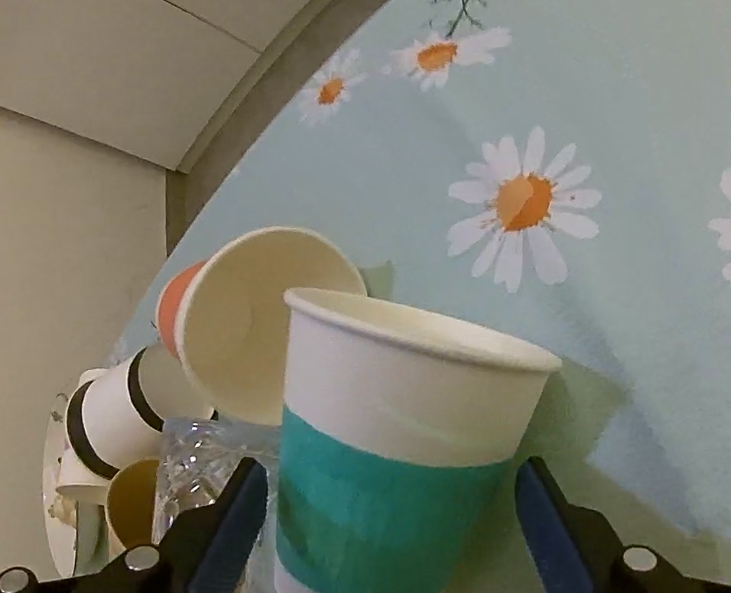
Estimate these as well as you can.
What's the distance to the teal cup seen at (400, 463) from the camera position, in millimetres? The camera is 92 mm from the teal cup seen at (400, 463).
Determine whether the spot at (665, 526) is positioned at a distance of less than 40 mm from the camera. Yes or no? no
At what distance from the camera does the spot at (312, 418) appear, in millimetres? The spot at (312, 418) sits about 100 mm away.
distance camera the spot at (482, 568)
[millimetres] Roughly 130 mm from the viewpoint.
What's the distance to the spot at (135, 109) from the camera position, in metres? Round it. Roughly 1.24 m from the viewpoint.
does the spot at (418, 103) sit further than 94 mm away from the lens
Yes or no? yes
